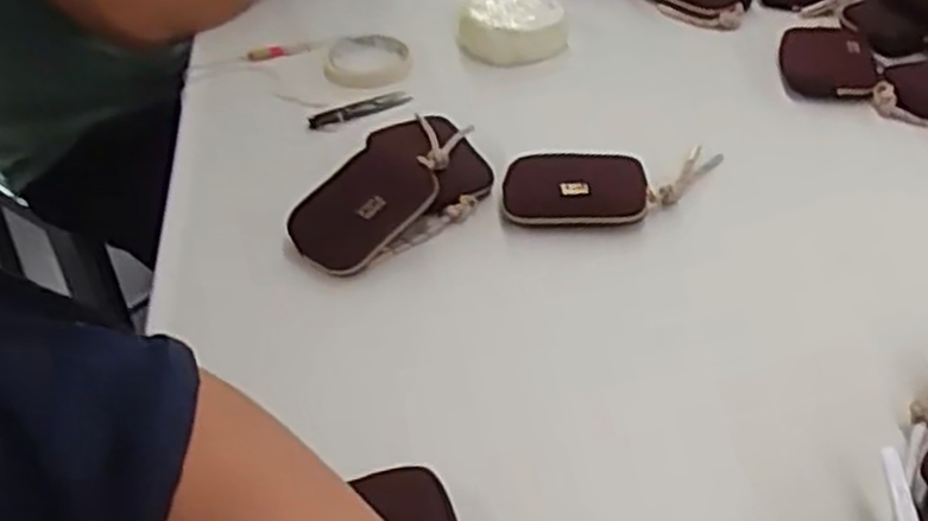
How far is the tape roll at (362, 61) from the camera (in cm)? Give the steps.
Edge pixels: (323, 65), (411, 58)
True size ≈ 9.0 cm
Apparent size = √((411 − 323)² + (65 − 58)²) = 88 px
Focal length ≈ 930 px
Distance = focal length × true size ÷ apparent size = 930 × 9.0 ÷ 88 = 95.1 cm
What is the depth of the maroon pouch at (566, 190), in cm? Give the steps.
Edge pixels: (501, 190), (649, 190)
True size ≈ 12.2 cm
Apparent size = 649 − 501 = 148 px
Distance = focal length × true size ÷ apparent size = 930 × 12.2 ÷ 148 = 76.7 cm
